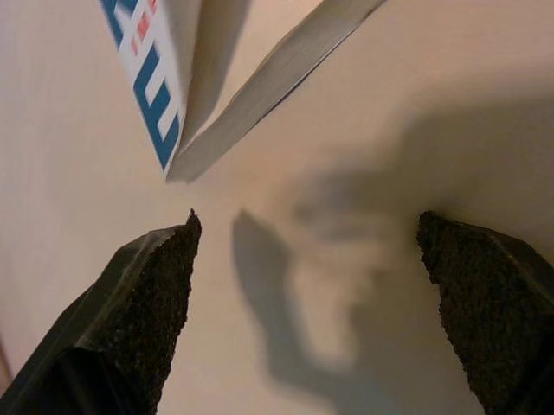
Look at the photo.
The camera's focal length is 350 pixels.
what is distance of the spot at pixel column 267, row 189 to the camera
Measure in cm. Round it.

The estimated depth of the spot at pixel column 267, row 189 from the camera is 12 cm.

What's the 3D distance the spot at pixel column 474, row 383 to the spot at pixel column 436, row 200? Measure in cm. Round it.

The 3D distance between the spot at pixel column 474, row 383 and the spot at pixel column 436, row 200 comes to 4 cm.

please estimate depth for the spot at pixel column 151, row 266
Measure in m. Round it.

From the lens, the spot at pixel column 151, row 266 is about 0.07 m away.

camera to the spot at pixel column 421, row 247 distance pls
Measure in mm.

From the lens, the spot at pixel column 421, row 247 is about 96 mm away.

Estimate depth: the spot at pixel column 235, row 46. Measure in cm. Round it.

Seen from the camera, the spot at pixel column 235, row 46 lies at a depth of 9 cm.

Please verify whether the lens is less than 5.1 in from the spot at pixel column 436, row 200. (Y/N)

Y.

